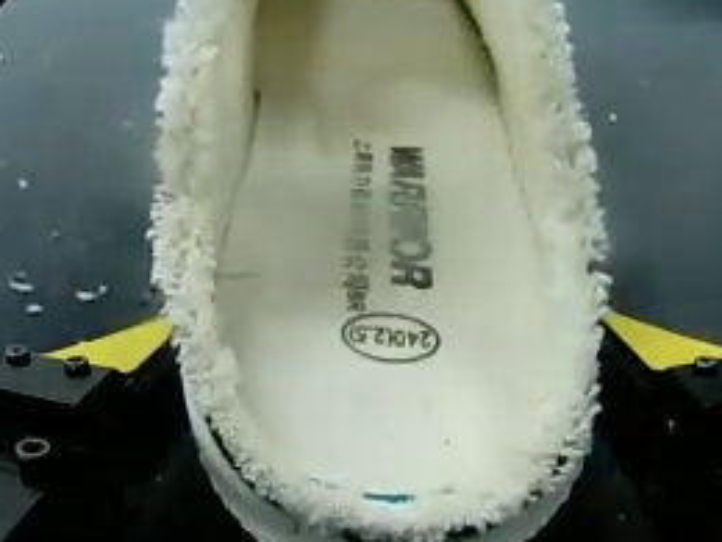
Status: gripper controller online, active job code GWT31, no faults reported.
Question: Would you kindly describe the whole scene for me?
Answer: A pale shoe with a frayed, fluffy rim fills the middle of the view, seen from above with printed text on its insole. Yellow pointed pieces attached to black hardware sit on either side of it. The surface behind is dark and dotted with small white scraps.

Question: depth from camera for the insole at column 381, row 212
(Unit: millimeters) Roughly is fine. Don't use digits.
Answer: one hundred twenty-nine millimetres

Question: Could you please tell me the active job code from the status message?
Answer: GWT31

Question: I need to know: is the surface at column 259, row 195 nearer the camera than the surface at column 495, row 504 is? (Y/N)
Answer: N

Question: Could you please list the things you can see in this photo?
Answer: There is a cream shoe with a fuzzy edge, two yellow pointed pieces, black mounts with bolts, and small white bits on a dark surface.

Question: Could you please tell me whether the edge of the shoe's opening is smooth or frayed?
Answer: Frayed and fuzzy

